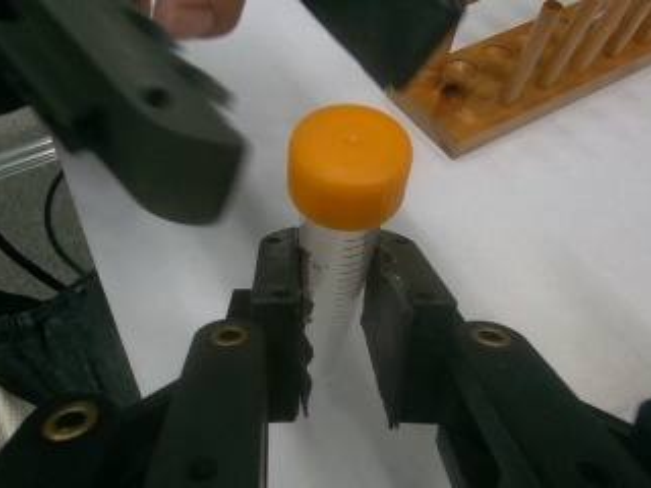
From the lens, the point at (562, 76) is about 11.3 inches away.
From the lens, the point at (641, 198) is about 10.1 inches away.
From the lens, the point at (470, 59) is about 11.6 inches away.
From the lens, the point at (149, 369) is about 7.5 inches away.
From the lens, the point at (584, 94) is about 11.7 inches away.
From the lens, the point at (605, 94) is about 12.0 inches away.
